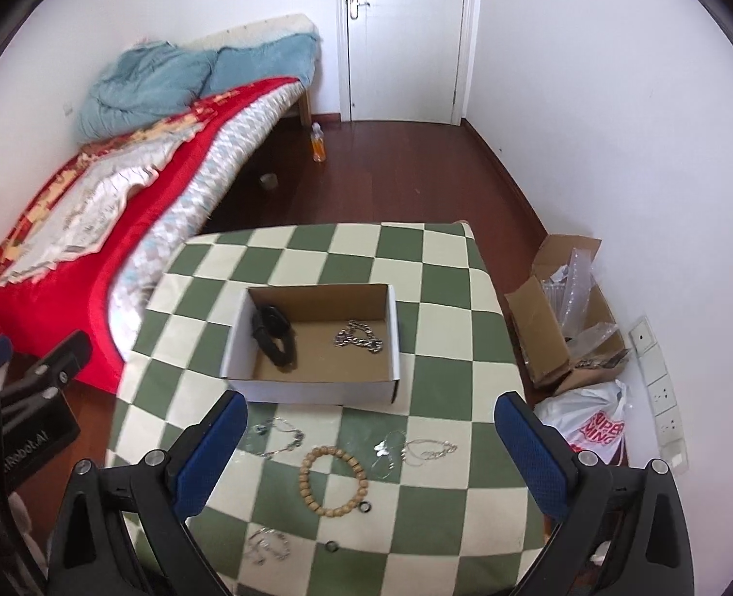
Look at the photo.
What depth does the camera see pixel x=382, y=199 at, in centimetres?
About 134.9 centimetres
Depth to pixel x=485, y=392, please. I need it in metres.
About 0.336 metres
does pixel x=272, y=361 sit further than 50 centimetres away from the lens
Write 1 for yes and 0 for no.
0
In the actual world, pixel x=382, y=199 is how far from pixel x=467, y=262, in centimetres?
About 97.1 centimetres
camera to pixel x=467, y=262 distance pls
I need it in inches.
About 18.5 inches
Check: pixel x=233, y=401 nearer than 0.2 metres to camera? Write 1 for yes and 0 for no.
1
